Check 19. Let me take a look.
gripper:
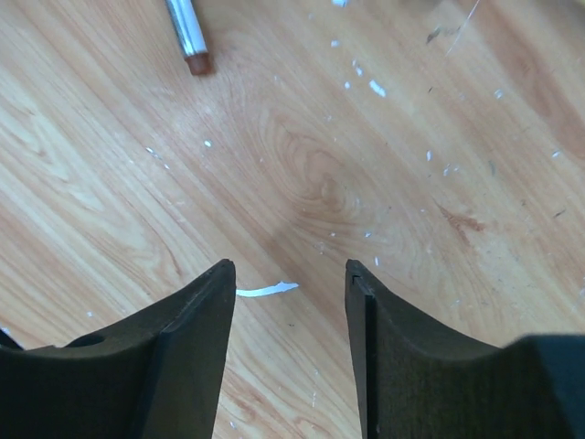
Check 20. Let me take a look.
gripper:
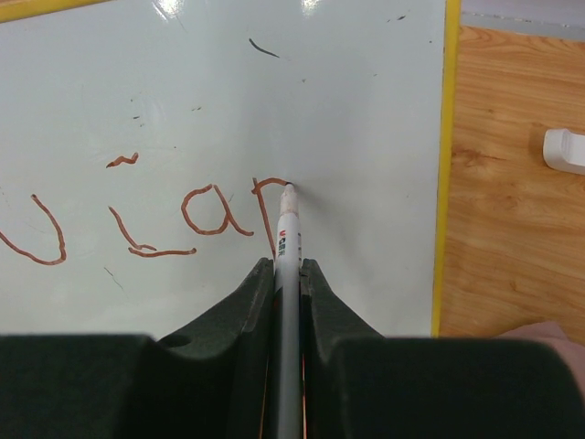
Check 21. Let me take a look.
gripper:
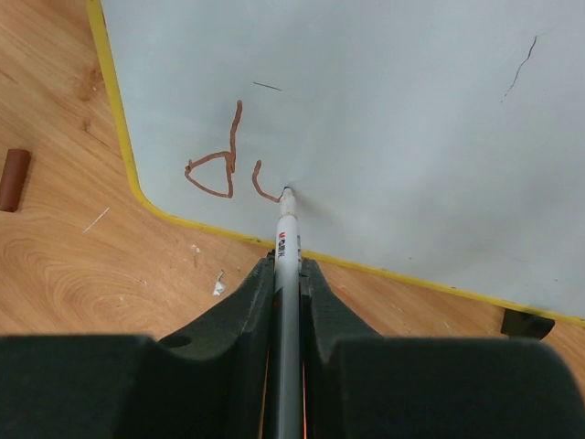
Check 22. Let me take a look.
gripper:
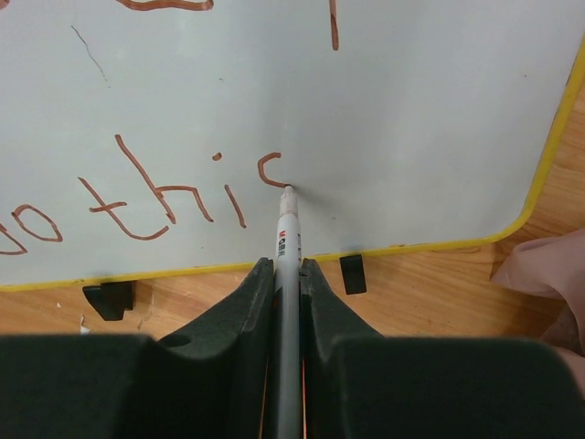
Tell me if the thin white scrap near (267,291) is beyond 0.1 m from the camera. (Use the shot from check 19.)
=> Yes.
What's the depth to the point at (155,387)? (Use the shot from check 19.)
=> 0.072 m.
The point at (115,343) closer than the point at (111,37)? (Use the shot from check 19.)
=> Yes.
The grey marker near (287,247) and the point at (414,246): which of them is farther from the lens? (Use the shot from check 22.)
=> The point at (414,246).
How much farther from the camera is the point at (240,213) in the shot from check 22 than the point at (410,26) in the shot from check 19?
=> 0.045 m.
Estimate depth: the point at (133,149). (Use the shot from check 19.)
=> 0.178 m.
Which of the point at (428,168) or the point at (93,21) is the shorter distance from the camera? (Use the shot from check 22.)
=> The point at (93,21).
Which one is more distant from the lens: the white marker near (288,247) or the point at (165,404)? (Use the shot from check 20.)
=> The white marker near (288,247).
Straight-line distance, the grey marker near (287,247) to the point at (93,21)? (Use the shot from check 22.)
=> 0.107 m.
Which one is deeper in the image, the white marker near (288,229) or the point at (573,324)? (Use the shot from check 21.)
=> The point at (573,324).
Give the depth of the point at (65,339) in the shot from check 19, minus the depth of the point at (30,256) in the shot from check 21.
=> -0.065 m.
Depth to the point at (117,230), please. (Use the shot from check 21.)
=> 0.264 m.
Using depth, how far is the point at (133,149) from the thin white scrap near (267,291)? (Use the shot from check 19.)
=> 0.089 m.
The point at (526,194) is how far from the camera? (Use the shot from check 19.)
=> 0.179 m.
